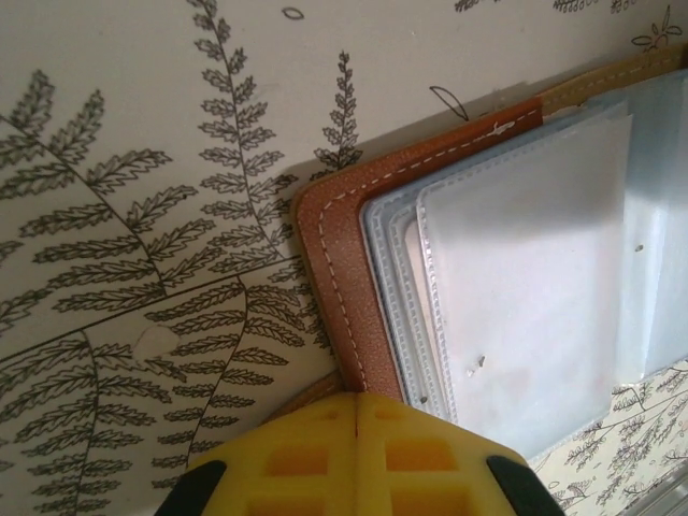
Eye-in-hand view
i need the depth for the spot at (x=646, y=185)
(Unit: cm) Just the number.
10.4
Compare the depth of the spot at (x=430, y=112) and the spot at (x=143, y=147). Which is farther?
spot at (x=430, y=112)
Does the spot at (x=604, y=358) appear closer to the camera than the spot at (x=553, y=198) in this picture? Write 1 for yes and 0 for no.
0
